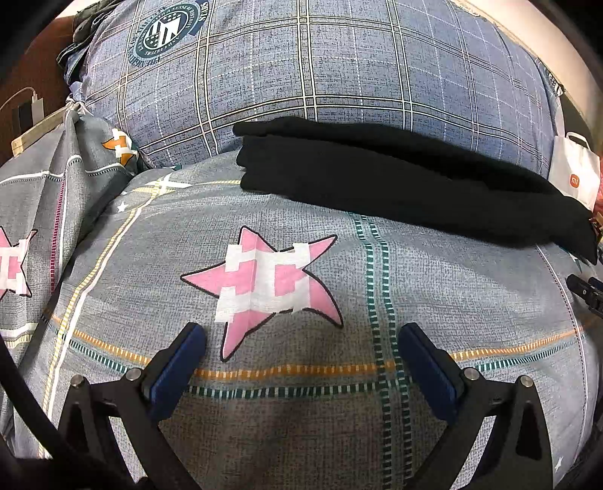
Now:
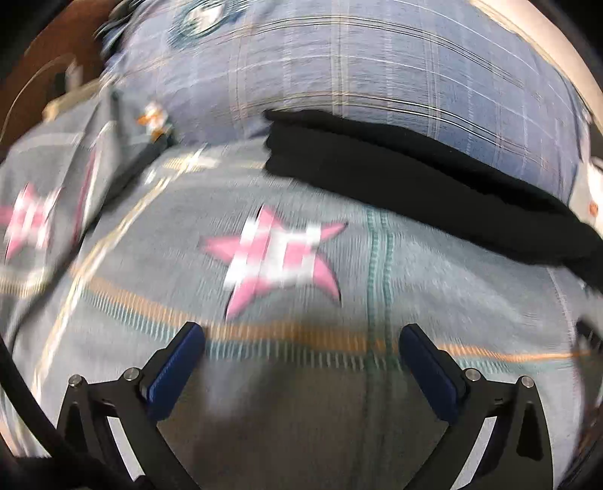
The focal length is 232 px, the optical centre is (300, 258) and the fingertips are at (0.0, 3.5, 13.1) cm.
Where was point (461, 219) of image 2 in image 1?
[451, 215]
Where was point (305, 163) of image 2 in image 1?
[283, 175]
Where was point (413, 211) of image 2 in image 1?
[402, 215]
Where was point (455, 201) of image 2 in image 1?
[443, 197]
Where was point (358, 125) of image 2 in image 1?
[333, 128]
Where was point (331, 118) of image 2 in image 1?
[305, 123]
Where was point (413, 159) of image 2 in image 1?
[395, 158]
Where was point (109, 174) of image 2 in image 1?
[80, 207]
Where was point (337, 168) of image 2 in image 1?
[317, 177]
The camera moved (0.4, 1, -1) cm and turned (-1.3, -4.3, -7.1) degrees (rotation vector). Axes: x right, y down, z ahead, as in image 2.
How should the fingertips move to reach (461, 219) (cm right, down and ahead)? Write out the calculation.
Match in image 1: (451, 215)
Lens distortion: too large to triangulate
Estimated depth: about 16.7 cm
Right of the camera: about 14.3 cm
Down from the camera: about -3.4 cm
Offset = (right, down, depth) - fingertips = (14.3, -3.4, 16.7) - (0.0, 3.5, 13.1) = (14.3, -6.9, 3.6) cm
Would closing now pinch that exact spot? no
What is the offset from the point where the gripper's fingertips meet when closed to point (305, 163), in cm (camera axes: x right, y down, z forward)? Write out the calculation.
Match in image 1: (283, 175)
Lens distortion: small
Without the rotation = (283, 175) rotated by (1.3, 4.3, 7.1) degrees = (311, 169)
Disparity in x = 311 - 305 = 6 px, too small to triangulate
Estimated depth: about 20.5 cm
Right of the camera: about 0.4 cm
Down from the camera: about -9.0 cm
Offset = (right, down, depth) - fingertips = (0.4, -9.0, 20.5) - (0.0, 3.5, 13.1) = (0.4, -12.5, 7.4) cm
Would closing now pinch that exact spot? no
